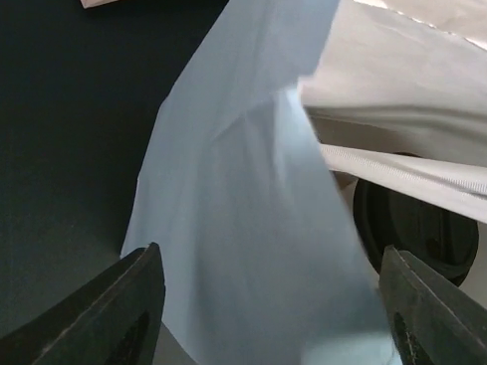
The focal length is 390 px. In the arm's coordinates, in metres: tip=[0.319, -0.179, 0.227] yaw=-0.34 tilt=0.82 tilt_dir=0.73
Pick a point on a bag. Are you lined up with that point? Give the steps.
Bag: at (272, 286)
Where the gripper would land if lowered vertically: (247, 265)
Error right in the image ≈ 0.007 m
Error up in the image ≈ -0.006 m
Image right, in the arm's axes = (cos(yaw), sin(yaw)) = (cos(-0.34), sin(-0.34)) = (0.943, -0.333)
Image up, in the arm's axes = (-sin(yaw), cos(yaw)) = (0.333, 0.943)
Move = error right * image right + error up * image up = 0.007 * (0.943, -0.333) + (-0.006) * (0.333, 0.943) = (0.005, -0.008) m
Goal = tip + move = (0.319, -0.179) + (0.005, -0.008) = (0.324, -0.187) m
Distance to move = sqrt(0.005^2 + (-0.008)^2) = 0.009 m
Lined up (within 0.02 m)? 0.009 < 0.02, so yes
